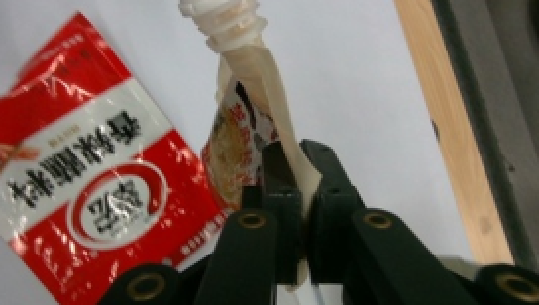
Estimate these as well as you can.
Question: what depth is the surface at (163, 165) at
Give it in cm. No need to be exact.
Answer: Somewhere near 30cm.

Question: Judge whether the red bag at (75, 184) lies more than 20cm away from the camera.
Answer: Yes.

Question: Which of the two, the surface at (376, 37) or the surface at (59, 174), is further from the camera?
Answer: The surface at (376, 37), by depth.

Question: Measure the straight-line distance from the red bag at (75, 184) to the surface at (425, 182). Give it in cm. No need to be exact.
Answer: Somewhere around 38cm.

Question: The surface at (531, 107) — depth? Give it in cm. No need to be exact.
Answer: Its depth is about 141cm.

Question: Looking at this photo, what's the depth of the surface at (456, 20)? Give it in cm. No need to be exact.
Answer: Around 133cm.

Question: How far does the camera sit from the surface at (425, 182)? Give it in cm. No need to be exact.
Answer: The surface at (425, 182) sits about 40cm away.

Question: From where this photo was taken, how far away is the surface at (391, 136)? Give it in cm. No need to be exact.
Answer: 39cm from the camera.

